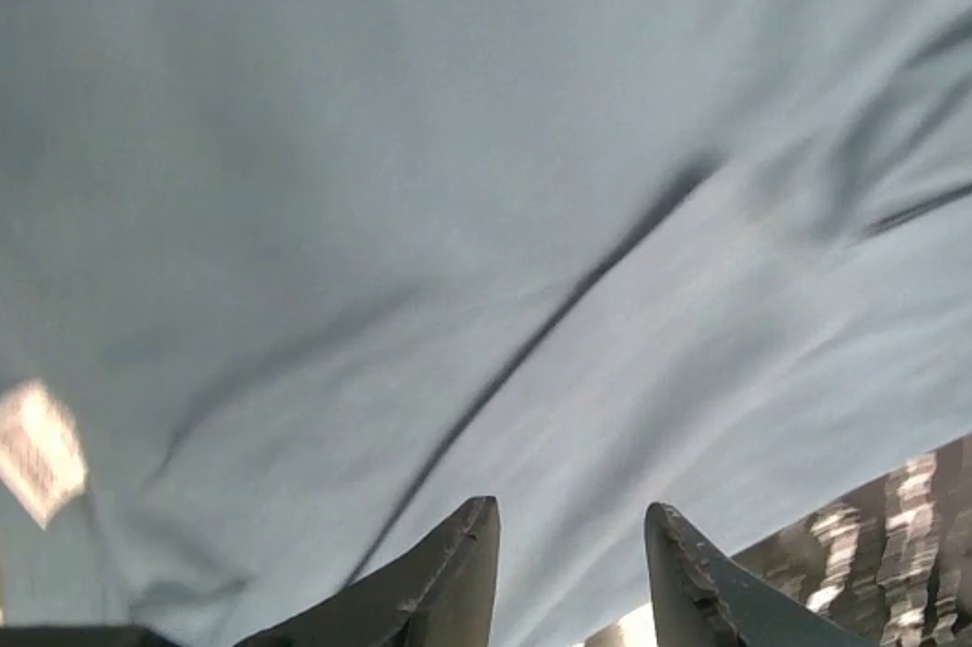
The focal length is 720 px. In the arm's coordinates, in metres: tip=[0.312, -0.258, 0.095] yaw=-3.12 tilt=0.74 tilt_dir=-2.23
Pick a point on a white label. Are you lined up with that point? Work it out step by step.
White label: pixel (34, 450)
Where the gripper would land, going straight down: (438, 418)
Error right in the picture ~ -0.100 m
Error up in the picture ~ 0.005 m, ignoring height (the point only appears below the landing spot because of the viewpoint)
Picture right, in the arm's axes = (cos(yaw), sin(yaw)) = (cos(-3.12), sin(-3.12)) = (-1.000, -0.022)
Picture up, in the arm's axes = (-sin(yaw), cos(yaw)) = (0.022, -1.000)
Move = error right * picture right + error up * picture up = -0.100 * (-1.000, -0.022) + 0.005 * (0.022, -1.000) = (0.100, -0.003) m
Target = tip + move = (0.312, -0.258) + (0.100, -0.003) = (0.412, -0.261) m
Distance to move = sqrt(0.100**2 + (-0.003)**2) = 0.100 m
Lined up (within 0.02 m)? 0.100 >= 0.02, so no
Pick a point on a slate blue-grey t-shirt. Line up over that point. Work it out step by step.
Slate blue-grey t-shirt: pixel (358, 255)
Where the gripper would land, going straight down: (438, 418)
Error right in the picture ~ -0.021 m
Error up in the picture ~ 0.048 m
Picture right, in the arm's axes = (cos(yaw), sin(yaw)) = (cos(-3.12), sin(-3.12)) = (-1.000, -0.022)
Picture up, in the arm's axes = (-sin(yaw), cos(yaw)) = (0.022, -1.000)
Move = error right * picture right + error up * picture up = -0.021 * (-1.000, -0.022) + 0.048 * (0.022, -1.000) = (0.022, -0.048) m
Target = tip + move = (0.312, -0.258) + (0.022, -0.048) = (0.334, -0.306) m
Distance to move = sqrt(0.022**2 + (-0.048)**2) = 0.053 m
Lined up to begin with (within 0.02 m)? 0.053 >= 0.02, so no
